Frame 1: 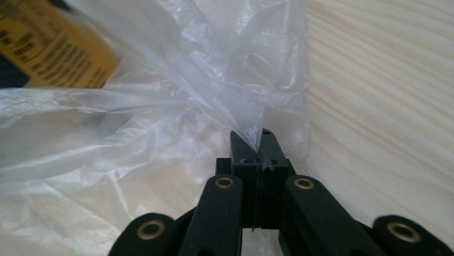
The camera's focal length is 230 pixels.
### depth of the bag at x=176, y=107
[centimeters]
approx. 12.2 cm

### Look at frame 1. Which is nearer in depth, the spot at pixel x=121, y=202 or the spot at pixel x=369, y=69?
the spot at pixel x=121, y=202

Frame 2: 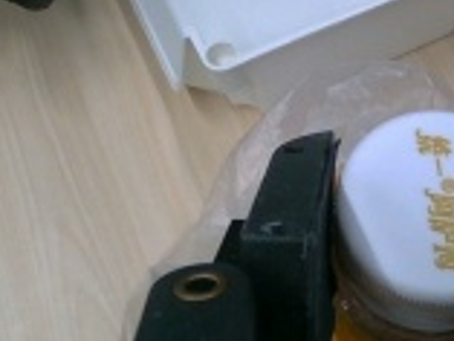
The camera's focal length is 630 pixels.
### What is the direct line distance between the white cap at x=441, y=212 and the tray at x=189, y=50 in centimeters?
approx. 28.4 cm

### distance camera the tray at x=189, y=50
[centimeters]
approx. 35.0 cm

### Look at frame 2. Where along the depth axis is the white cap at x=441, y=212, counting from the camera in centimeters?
approx. 7.9 cm

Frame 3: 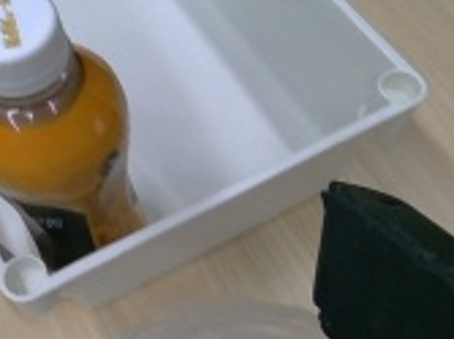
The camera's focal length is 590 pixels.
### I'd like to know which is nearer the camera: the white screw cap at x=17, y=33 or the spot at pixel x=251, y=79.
the white screw cap at x=17, y=33

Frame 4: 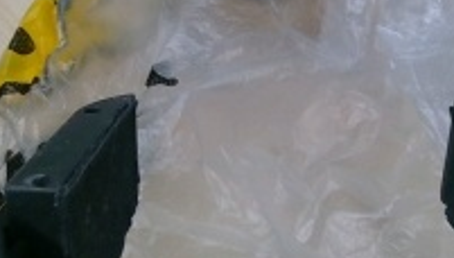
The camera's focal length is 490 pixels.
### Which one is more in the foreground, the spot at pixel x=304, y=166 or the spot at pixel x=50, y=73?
the spot at pixel x=50, y=73

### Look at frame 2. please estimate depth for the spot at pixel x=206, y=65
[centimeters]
approx. 33.1 cm

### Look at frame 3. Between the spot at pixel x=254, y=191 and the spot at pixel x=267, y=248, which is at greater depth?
the spot at pixel x=267, y=248

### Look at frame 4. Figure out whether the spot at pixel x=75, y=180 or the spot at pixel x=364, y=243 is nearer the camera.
the spot at pixel x=75, y=180

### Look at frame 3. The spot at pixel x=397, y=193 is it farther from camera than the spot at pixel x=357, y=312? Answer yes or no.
yes

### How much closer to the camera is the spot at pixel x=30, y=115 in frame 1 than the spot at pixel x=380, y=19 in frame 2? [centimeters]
22.1 cm

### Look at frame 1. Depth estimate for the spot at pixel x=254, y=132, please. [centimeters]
approx. 9.3 cm

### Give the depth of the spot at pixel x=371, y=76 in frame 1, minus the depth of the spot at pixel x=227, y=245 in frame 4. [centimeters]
-5.0 cm

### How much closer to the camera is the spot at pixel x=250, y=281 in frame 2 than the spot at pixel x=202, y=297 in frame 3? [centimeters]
22.7 cm

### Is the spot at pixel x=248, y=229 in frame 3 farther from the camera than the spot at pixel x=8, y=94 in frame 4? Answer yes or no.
yes

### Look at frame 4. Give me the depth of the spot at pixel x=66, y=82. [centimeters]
approx. 17.9 cm

